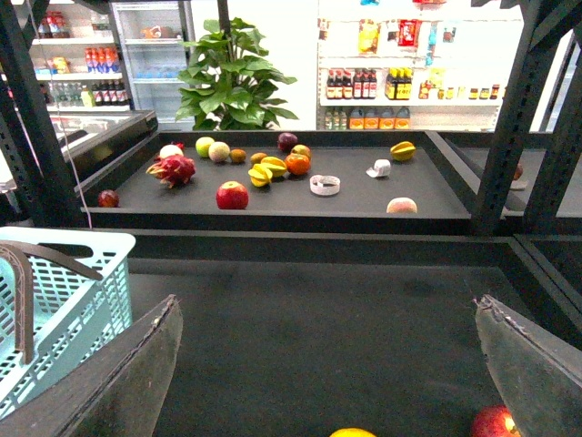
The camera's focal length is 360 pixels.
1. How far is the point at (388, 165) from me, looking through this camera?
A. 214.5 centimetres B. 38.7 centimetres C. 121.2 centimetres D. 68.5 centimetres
C.
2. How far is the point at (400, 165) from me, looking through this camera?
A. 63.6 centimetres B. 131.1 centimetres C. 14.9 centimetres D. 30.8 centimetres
B.
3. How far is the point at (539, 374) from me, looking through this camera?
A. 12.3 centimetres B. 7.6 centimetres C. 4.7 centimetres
B.
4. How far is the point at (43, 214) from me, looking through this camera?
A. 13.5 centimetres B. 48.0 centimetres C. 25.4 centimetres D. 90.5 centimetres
D.
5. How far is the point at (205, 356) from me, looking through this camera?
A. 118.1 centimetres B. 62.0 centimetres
B.
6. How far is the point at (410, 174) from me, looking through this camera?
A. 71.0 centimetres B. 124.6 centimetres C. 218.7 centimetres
B.
